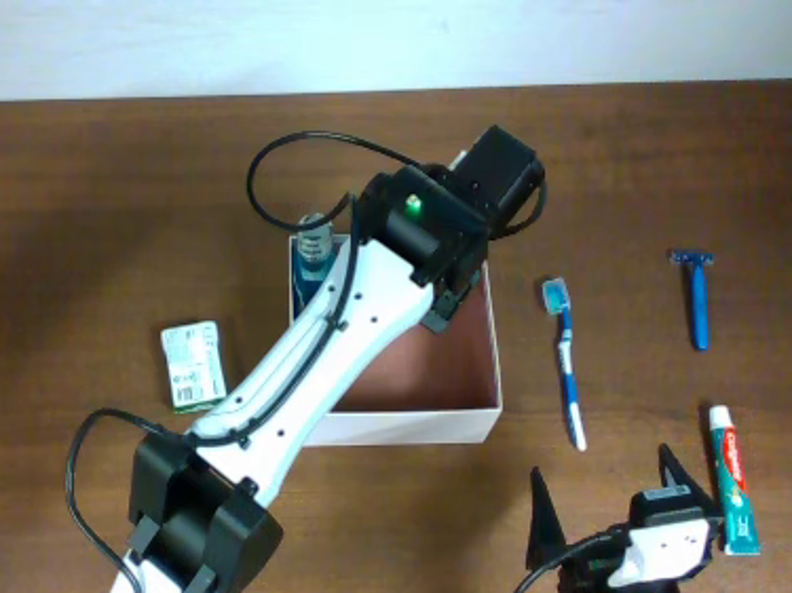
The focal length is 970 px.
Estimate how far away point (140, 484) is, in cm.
60.9
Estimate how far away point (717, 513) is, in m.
0.709
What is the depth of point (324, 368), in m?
0.588
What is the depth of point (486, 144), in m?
0.669
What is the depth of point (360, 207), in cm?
64.2
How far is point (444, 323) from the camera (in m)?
0.791
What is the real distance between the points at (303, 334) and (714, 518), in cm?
35.1
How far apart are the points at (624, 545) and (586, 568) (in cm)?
3.3
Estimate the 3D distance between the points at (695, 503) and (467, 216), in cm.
29.6
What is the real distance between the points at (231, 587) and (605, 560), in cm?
28.1
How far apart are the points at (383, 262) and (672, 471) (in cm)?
31.3
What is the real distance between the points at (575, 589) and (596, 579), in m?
0.025
